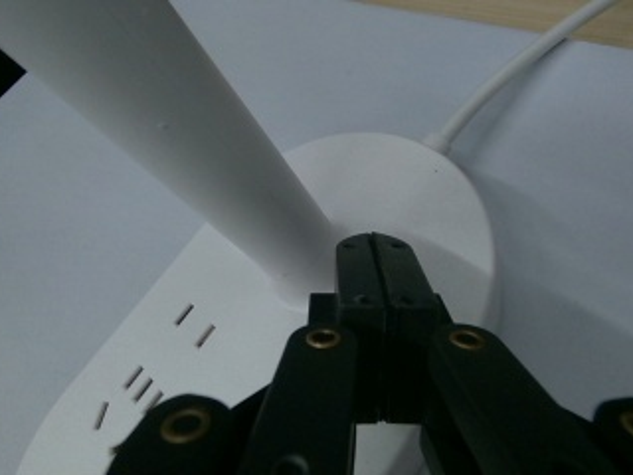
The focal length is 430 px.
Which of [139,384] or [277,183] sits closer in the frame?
[277,183]

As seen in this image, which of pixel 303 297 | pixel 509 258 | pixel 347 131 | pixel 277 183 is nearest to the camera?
pixel 277 183

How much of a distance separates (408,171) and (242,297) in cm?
6.2

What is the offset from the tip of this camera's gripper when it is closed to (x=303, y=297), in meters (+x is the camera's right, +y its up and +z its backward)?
(-0.015, -0.007, 0.000)

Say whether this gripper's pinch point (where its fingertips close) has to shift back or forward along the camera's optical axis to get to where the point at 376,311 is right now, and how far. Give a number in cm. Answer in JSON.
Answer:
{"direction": "back", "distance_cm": 4.1}

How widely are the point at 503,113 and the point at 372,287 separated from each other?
11.6 cm

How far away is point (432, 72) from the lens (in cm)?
18.3

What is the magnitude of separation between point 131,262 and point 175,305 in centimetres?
8.0

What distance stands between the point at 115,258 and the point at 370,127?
13.8cm

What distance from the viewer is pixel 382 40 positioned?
207mm

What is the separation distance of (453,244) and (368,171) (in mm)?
37

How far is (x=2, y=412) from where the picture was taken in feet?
0.635

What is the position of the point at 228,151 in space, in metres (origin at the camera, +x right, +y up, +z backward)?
(-0.016, 0.015, -0.078)

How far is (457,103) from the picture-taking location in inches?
6.66

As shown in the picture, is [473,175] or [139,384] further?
[473,175]

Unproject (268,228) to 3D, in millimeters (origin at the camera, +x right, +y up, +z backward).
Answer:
(-11, 2, -95)

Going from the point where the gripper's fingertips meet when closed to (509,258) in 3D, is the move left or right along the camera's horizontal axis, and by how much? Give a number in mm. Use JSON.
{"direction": "right", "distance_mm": 49}

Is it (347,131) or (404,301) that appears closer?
(404,301)

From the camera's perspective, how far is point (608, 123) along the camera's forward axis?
0.140 meters

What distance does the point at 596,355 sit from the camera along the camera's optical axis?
0.111 meters

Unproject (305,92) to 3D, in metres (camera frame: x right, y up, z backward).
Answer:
(-0.005, 0.072, -0.213)

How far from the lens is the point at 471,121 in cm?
16.3

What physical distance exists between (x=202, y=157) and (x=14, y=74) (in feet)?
1.562

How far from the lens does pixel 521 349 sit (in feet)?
0.391

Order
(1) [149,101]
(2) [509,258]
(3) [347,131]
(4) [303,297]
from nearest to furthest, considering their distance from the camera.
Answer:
(1) [149,101], (4) [303,297], (2) [509,258], (3) [347,131]

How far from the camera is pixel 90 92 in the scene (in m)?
0.062

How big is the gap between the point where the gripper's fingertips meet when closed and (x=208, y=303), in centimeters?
5.1
